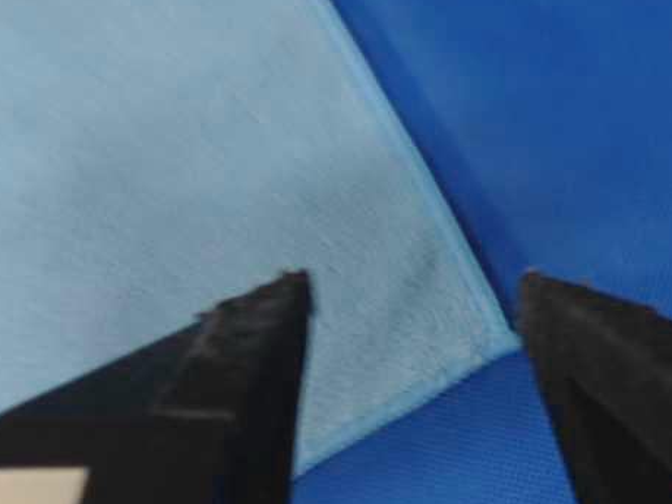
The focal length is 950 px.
Operator: distance camera the spot at pixel <478, 60>
(Unit: cm)
Robot: Roughly 26.5 cm.
Operator: In this image, is the spot at pixel <507, 340> over 31 cm away from the camera?
Robot: No.
Operator: Determine whether the towel located at <94, 151> is positioned at a distance of less than 20 cm from the camera.
Robot: No.
Operator: Guess how far the spot at pixel <595, 185> is from the lens. (Unit: cm)
Robot: Roughly 25.4 cm.
Operator: How far off is the spot at pixel <352, 424> from whoever took this picture? (Unit: cm)
Robot: Roughly 23.8 cm.
Operator: How far from the camera would you say the spot at pixel <213, 248> is? (Unit: cm)
Robot: Roughly 25.1 cm.
